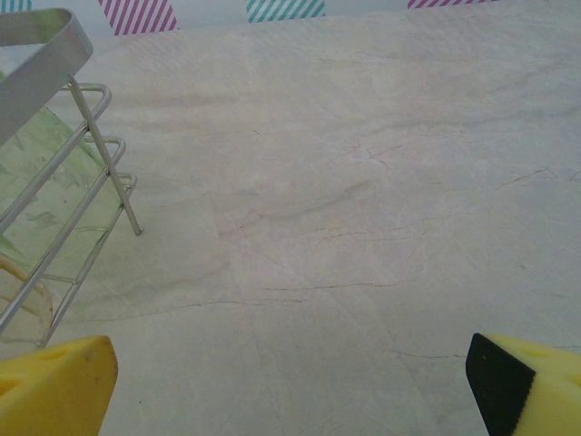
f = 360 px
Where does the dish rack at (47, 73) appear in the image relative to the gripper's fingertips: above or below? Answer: Above
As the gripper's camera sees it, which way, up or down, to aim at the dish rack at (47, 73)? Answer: Up
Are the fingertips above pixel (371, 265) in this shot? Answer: No
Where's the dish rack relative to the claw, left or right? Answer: Left
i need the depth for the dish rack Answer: About 129 mm
